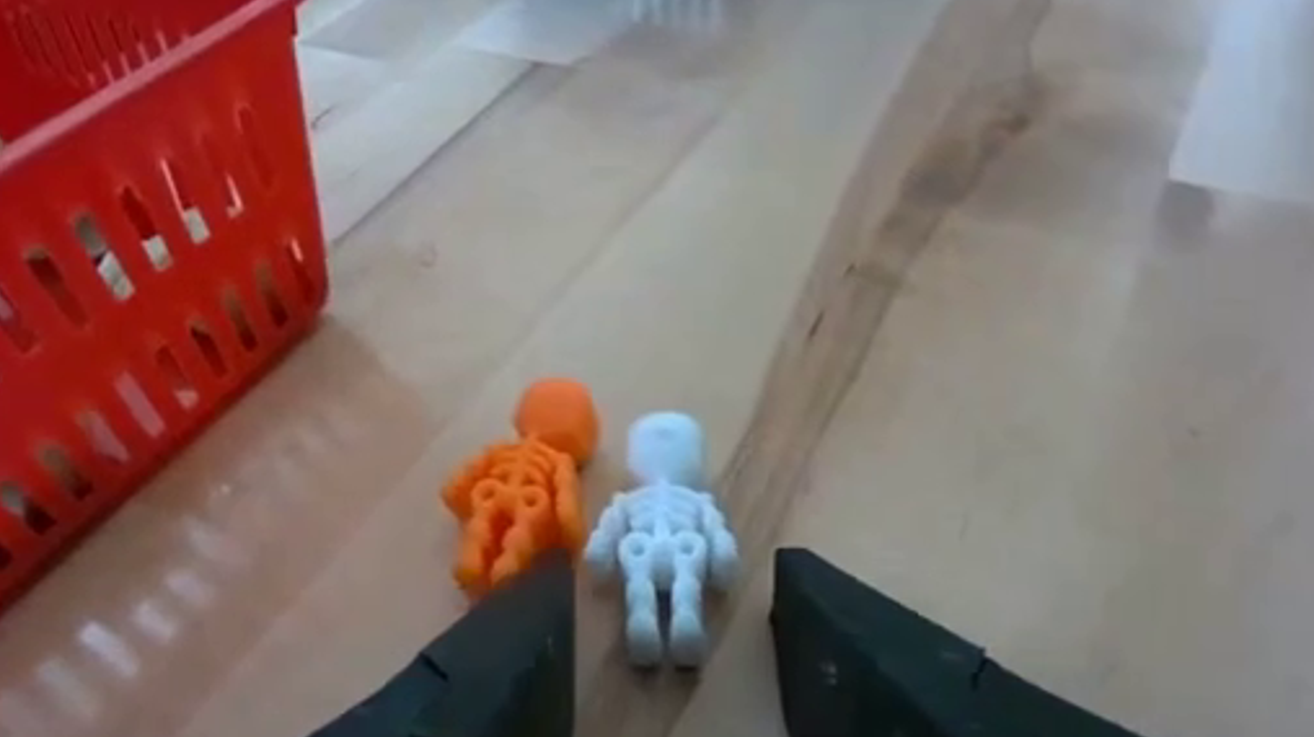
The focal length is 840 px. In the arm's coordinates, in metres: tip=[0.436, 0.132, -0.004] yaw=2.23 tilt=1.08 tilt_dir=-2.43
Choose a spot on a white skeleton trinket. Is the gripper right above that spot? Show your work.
White skeleton trinket: pixel (663, 526)
Where the gripper would land: (677, 588)
Offset right in the image: about -0.002 m
Offset up in the image: about 0.006 m
Image right, in the arm's axes = (cos(yaw), sin(yaw)) = (cos(2.23), sin(2.23)) = (-0.612, 0.790)
Image up, in the arm's axes = (-sin(yaw), cos(yaw)) = (-0.790, -0.612)
Move = offset right * image right + offset up * image up = -0.002 * (-0.612, 0.790) + 0.006 * (-0.790, -0.612) = (-0.004, -0.005) m
New position = tip + move = (0.436, 0.132) + (-0.004, -0.005) = (0.432, 0.127) m
Length of the move = sqrt((-0.004)^2 + (-0.005)^2) = 0.006 m
Lined up (within 0.02 m)? 0.006 < 0.02, so yes
